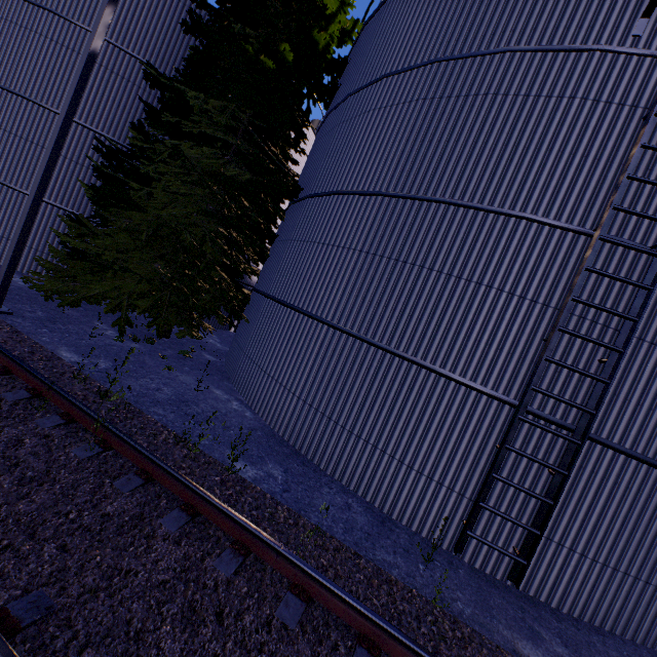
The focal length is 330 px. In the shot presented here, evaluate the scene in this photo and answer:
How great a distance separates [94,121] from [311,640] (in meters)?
16.3

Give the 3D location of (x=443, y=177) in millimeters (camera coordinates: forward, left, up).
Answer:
(6535, -2298, 3012)

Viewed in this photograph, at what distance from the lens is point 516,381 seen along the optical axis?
5.60 metres

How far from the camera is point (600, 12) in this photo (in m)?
5.74

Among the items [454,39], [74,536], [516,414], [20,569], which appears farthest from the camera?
[454,39]

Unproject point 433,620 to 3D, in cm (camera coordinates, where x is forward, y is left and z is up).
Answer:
(389, -125, -346)

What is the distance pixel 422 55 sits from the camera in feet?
24.6

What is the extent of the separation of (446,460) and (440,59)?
826 cm

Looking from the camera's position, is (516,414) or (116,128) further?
(116,128)

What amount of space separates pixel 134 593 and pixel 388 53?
1131 centimetres

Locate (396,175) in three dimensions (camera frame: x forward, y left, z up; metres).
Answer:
(7.16, -1.49, 3.34)

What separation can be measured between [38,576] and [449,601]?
4.71 metres

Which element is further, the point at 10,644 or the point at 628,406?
the point at 628,406

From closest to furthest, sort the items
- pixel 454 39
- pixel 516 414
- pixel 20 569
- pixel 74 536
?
pixel 20 569
pixel 74 536
pixel 516 414
pixel 454 39

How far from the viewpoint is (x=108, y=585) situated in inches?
108

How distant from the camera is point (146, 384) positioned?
7.22m

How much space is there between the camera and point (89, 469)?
391 centimetres

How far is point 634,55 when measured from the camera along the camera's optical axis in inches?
217

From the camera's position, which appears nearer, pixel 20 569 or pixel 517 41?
pixel 20 569

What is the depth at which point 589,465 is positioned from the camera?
532 centimetres

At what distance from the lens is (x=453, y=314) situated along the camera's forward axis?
605 cm

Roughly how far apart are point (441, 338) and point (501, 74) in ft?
17.1

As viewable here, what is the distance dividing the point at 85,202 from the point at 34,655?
14.4m
